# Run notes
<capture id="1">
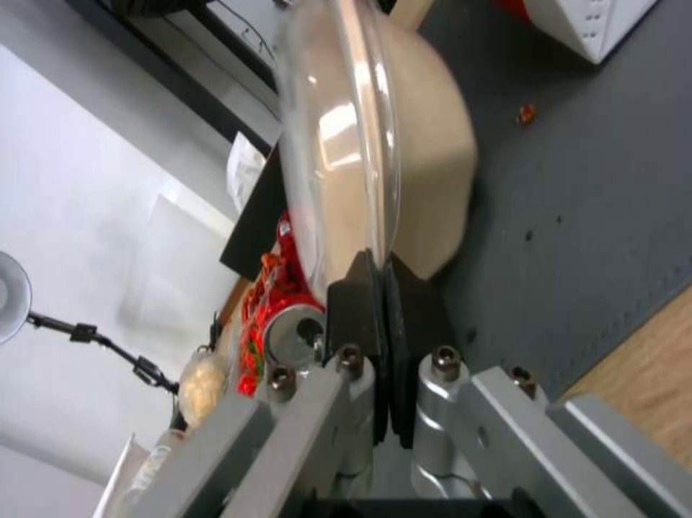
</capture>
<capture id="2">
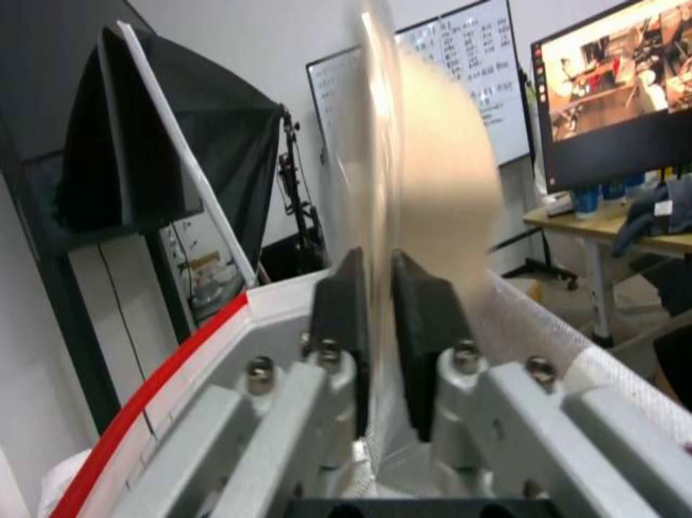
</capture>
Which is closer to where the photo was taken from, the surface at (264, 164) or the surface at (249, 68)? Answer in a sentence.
Comparing the surface at (264, 164) and the surface at (249, 68), the smaller distance from the camera belongs to the surface at (264, 164).

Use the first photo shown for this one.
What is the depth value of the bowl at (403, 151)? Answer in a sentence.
The bowl at (403, 151) lies at roughly 14.0 cm from the camera.

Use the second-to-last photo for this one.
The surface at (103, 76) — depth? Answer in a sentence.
The z-distance from the camera to the surface at (103, 76) is 76.7 cm.

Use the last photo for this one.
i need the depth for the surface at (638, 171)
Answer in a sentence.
The surface at (638, 171) is at a depth of 98.1 cm.

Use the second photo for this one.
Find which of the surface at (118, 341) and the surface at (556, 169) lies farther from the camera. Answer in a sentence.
Checking the surface at (118, 341) against the surface at (556, 169), the farther from the camera turns out to be the surface at (556, 169).

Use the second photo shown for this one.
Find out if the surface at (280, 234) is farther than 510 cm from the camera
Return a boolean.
False

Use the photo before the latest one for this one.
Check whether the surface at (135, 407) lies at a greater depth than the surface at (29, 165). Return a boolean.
True

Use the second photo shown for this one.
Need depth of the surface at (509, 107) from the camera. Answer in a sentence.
The depth of the surface at (509, 107) is 250.9 cm.

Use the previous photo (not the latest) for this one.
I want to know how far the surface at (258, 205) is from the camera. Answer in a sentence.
The surface at (258, 205) is at a depth of 65.7 cm.

